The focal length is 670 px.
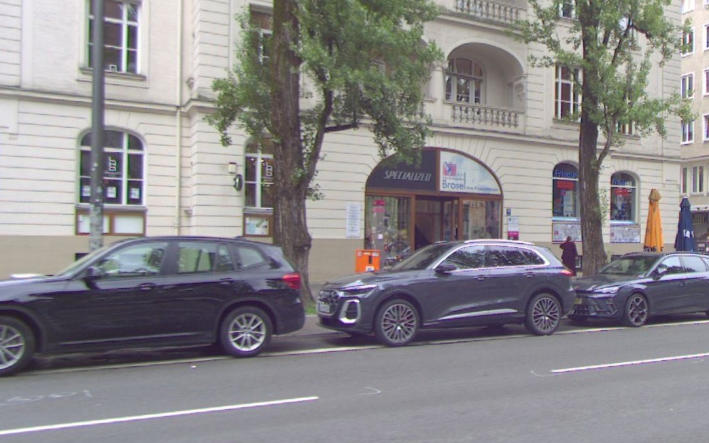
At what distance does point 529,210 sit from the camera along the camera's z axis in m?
25.8

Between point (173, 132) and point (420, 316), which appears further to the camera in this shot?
point (173, 132)

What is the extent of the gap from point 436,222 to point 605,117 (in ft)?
28.2

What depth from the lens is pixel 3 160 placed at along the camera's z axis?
68.0 ft

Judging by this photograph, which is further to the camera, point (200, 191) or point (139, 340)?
point (200, 191)

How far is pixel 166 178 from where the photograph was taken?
22324 millimetres

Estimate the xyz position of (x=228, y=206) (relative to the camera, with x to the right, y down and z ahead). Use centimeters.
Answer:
(-382, -44, 2157)

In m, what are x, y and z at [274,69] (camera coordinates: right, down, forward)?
(-1.77, -3.36, 15.90)

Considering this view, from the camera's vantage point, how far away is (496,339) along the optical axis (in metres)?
10.2

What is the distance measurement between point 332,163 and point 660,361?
52.2ft

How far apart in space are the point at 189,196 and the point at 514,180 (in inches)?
466

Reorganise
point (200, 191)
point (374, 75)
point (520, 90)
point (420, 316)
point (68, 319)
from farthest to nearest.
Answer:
point (520, 90)
point (200, 191)
point (374, 75)
point (420, 316)
point (68, 319)

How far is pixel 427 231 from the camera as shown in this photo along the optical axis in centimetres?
2787

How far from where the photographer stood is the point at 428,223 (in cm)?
2791

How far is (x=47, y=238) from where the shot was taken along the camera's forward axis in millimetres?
21075

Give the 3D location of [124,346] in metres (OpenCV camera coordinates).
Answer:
(-3.26, 1.75, 10.30)

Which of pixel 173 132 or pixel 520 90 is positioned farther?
pixel 520 90

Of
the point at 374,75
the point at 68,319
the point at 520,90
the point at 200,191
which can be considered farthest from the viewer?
the point at 520,90

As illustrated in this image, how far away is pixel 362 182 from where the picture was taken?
76.4 ft

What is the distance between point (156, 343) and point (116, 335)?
1.51m

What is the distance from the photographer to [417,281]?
10.5m

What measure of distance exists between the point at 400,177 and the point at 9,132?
1175 centimetres

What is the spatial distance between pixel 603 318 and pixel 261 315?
7.07 meters
